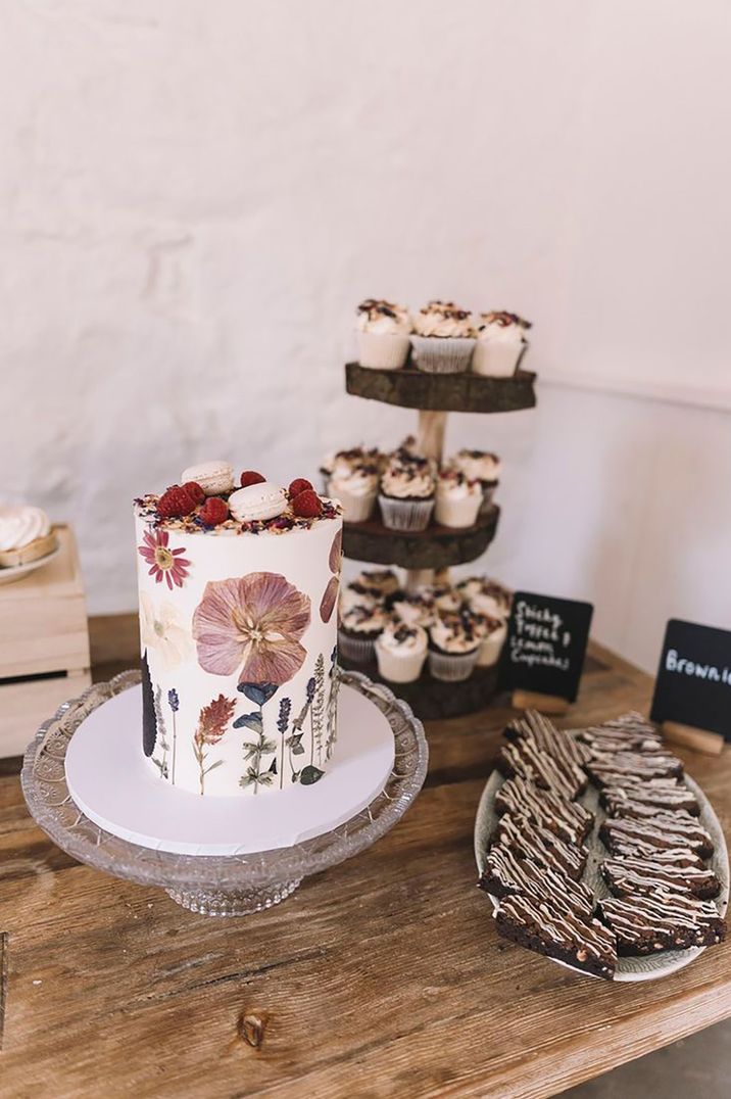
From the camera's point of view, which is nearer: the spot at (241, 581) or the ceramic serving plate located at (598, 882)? The spot at (241, 581)
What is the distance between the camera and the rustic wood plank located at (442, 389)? Approx. 105.9 centimetres
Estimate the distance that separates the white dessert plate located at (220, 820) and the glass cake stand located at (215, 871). Approx. 4.8 centimetres
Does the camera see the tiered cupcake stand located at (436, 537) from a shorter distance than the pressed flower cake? No
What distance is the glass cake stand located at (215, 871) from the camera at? Approx. 75.6 centimetres
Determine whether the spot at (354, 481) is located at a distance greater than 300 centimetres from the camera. No
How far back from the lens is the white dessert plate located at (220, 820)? Approx. 79.6 centimetres
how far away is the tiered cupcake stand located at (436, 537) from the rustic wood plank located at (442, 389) Approx. 15.1 centimetres
